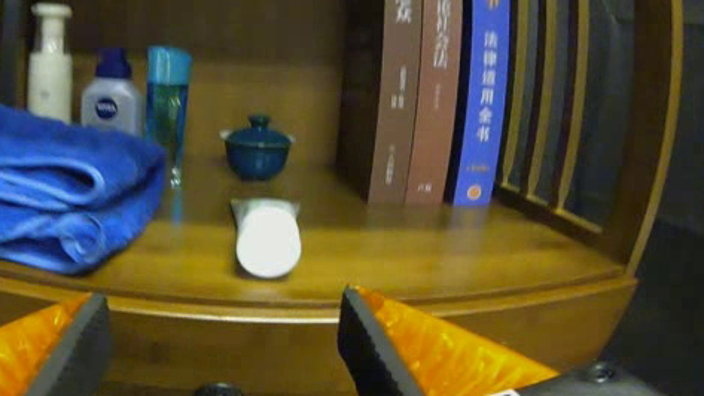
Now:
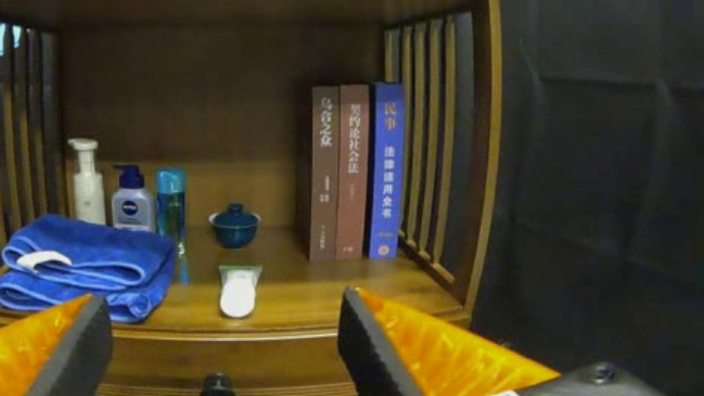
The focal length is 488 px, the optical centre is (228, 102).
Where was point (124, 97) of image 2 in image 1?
out of view
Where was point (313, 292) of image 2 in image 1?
[373, 247]
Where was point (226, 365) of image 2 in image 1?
[239, 370]
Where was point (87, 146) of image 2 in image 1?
[55, 12]
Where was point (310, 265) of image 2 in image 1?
[368, 209]
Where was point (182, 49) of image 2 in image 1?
out of view
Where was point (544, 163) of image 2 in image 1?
[622, 119]
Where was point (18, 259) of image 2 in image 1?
out of view
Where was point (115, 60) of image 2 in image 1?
out of view
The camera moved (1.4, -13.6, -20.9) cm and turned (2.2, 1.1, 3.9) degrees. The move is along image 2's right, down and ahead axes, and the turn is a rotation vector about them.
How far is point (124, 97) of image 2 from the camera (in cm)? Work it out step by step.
Same point in image 1: out of view, so can't triangulate
Depth by eye: about 76.6 cm
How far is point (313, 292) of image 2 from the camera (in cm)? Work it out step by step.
Same point in image 1: (373, 247)
Lens distortion: too large to triangulate
Depth by eye: about 52.1 cm
